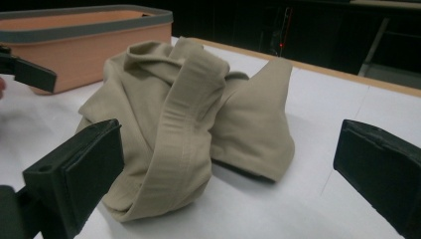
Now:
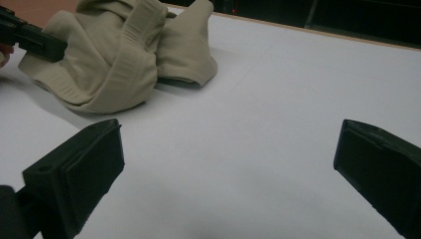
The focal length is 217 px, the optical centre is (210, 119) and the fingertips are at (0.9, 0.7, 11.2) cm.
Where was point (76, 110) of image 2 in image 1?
[121, 219]
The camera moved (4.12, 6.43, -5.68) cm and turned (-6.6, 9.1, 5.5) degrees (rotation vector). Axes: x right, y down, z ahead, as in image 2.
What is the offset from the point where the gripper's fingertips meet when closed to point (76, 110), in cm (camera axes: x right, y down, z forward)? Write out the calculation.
Match in image 1: (121, 219)
Lens distortion: small
Corrected for the turn = (121, 219) rotated by (6.6, -9.1, -5.5) degrees = (93, 206)
Parallax in y = 206 - 110 = 96 px
Pixels from centre = 206 - 119 = 87 px
Depth = (focal length * move down - pixels from centre * move ahead) / parallax = (217 * 6.43 - 87 * (-5.68)) / 96 = (1395.31 - (-494.16)) / 96 = 1889.47 / 96 = 19.7 cm
Right of the camera = (x - centre x) * depth / focal length = (76 - 210) * 19.7 / 217 = -12.2 cm
Down from the camera = (y - centre y) * depth / focal length = (110 - 119) * 19.7 / 217 = -0.8 cm
From the fingertips = (right, down, depth) - fingertips = (-12.2, -0.8, 19.7) - (0.9, 0.7, 11.2) = (-13.1, -1.5, 8.5) cm
Would closing now pinch that exact spot? no
